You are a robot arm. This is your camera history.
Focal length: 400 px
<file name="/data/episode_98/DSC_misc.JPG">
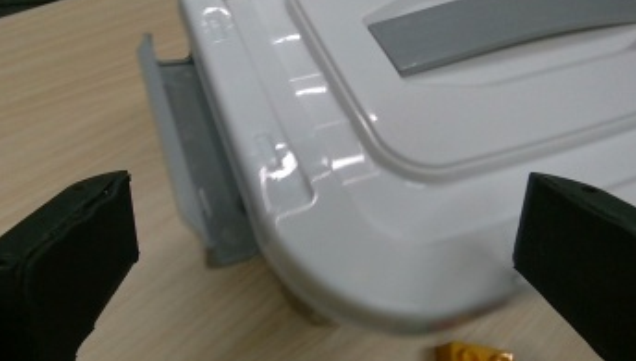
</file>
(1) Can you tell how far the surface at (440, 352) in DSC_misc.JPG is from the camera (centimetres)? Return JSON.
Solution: {"result_cm": 21.6}
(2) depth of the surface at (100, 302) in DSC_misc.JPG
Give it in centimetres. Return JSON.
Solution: {"result_cm": 7.1}
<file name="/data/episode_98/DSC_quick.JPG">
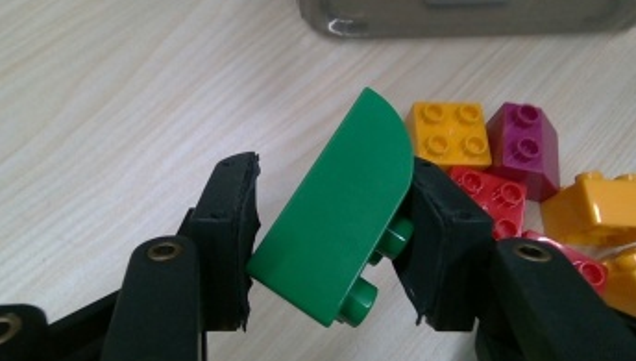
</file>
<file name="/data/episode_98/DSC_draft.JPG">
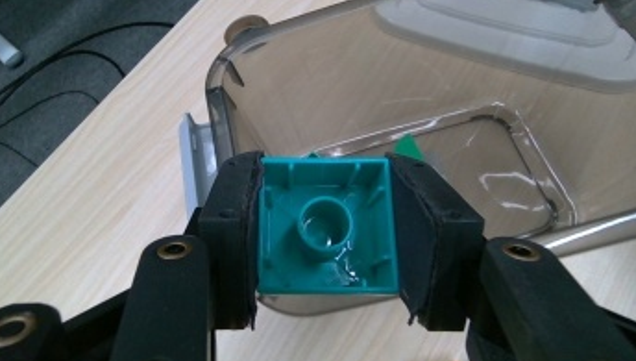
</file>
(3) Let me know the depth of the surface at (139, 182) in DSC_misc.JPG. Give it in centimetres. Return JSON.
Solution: {"result_cm": 24.3}
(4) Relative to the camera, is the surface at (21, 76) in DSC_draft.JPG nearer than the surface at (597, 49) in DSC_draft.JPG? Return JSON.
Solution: {"result": false}
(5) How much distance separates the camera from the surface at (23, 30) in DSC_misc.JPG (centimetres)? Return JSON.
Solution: {"result_cm": 29.1}
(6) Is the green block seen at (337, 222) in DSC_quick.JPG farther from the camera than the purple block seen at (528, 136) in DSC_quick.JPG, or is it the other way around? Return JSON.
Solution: {"result": "purple block"}
